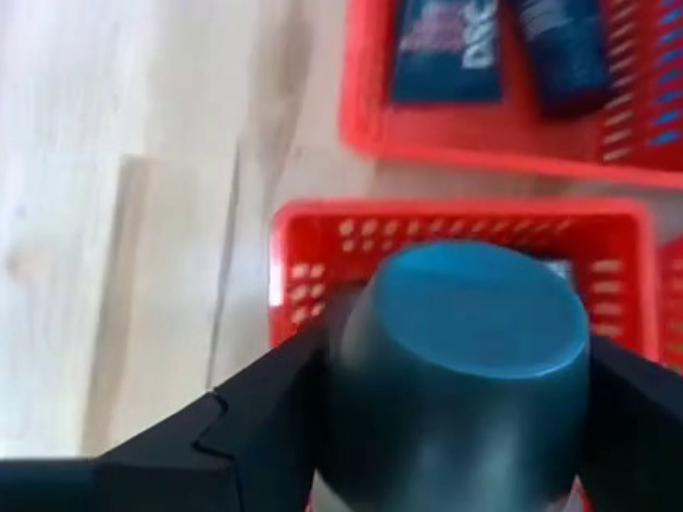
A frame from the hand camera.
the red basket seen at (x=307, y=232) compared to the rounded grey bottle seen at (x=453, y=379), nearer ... rounded grey bottle
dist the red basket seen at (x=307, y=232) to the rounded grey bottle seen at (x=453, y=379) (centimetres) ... 10.0
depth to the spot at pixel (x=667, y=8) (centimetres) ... 17.0
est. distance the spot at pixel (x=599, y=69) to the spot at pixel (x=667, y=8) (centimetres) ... 2.9
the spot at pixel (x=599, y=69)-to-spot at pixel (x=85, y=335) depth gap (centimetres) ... 3.4
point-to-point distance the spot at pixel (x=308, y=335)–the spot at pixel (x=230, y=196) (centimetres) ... 12.5
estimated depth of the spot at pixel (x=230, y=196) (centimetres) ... 21.2
